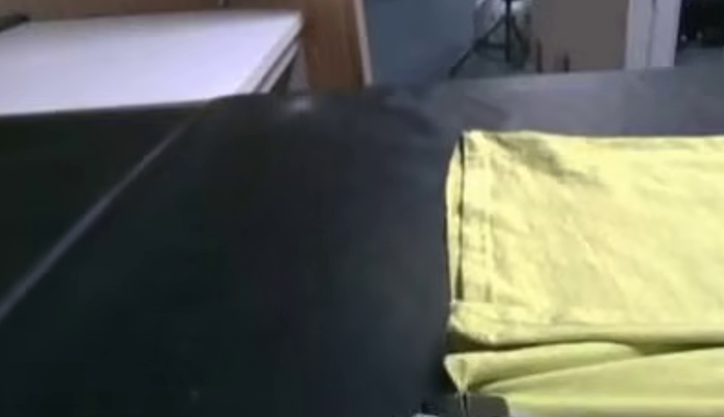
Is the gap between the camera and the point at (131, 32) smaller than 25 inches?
no

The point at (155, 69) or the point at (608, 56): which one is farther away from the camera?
the point at (608, 56)

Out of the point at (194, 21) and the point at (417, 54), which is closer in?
the point at (194, 21)

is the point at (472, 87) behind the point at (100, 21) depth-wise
no

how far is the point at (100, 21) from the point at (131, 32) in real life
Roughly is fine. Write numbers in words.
six inches

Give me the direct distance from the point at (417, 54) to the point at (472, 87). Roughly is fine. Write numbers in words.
one hundred thirty inches

